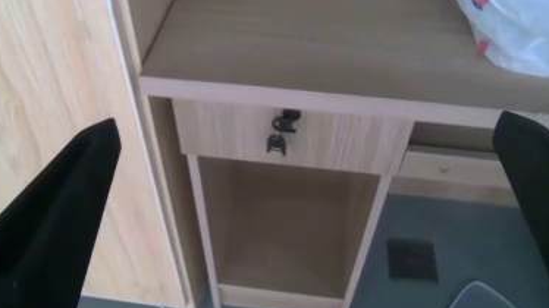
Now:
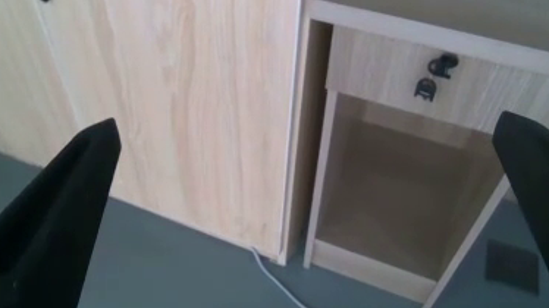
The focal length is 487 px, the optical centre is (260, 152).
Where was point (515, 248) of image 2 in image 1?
[411, 242]
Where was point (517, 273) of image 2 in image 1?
[417, 266]
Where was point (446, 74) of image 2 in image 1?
[292, 128]
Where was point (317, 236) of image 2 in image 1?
[220, 282]
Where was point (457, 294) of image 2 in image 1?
[366, 301]
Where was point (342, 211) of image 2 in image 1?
[242, 247]
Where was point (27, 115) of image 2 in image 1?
out of view
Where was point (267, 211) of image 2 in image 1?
[161, 272]
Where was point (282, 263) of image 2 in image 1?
out of view
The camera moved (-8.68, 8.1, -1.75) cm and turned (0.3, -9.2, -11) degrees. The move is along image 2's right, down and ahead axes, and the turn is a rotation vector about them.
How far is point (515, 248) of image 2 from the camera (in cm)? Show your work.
Same point in image 1: (411, 242)
Lens distortion: small
Corrected for the turn = (411, 242) rotated by (-0.3, 9.2, 11) degrees = (480, 287)
Parallax in y = 287 - 248 = 39 px
Pixels from centre = 287 - 152 = 135 px
Depth = (focal length * move down - pixels from centre * move ahead) / parallax = (487 * 8.1 - 135 * (-1.75)) / 39 = (3944.7 - (-236.25)) / 39 = 4180.95 / 39 = 107.2 cm
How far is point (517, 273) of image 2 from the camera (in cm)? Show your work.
Same point in image 1: (417, 266)
Lens distortion: small
Corrected for the turn = (417, 266) rotated by (-0.3, 9.2, 11) degrees = (481, 314)
Parallax in y = 314 - 273 = 41 px
Pixels from centre = 314 - 152 = 162 px
Depth = (focal length * move down - pixels from centre * move ahead) / parallax = (487 * 8.1 - 162 * (-1.75)) / 41 = (3944.7 - (-283.5)) / 41 = 4228.2 / 41 = 103.1 cm
